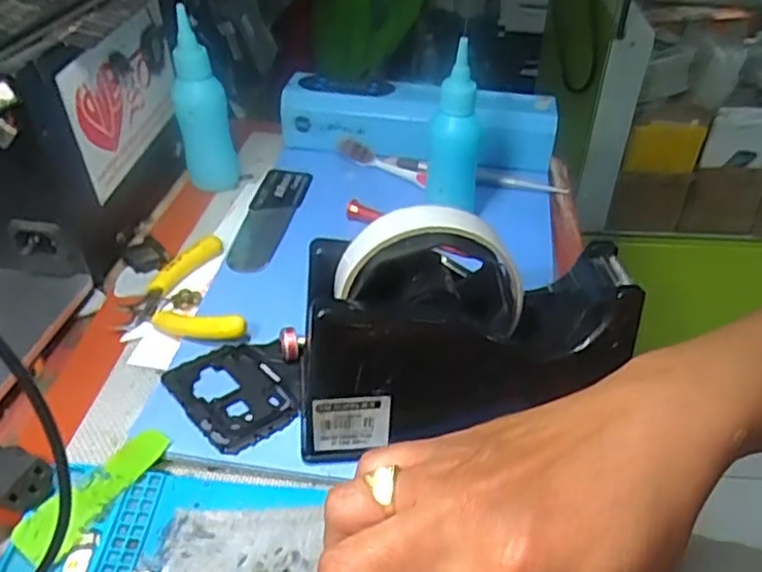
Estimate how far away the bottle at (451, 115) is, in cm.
42.4
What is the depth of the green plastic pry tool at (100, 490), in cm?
29.6
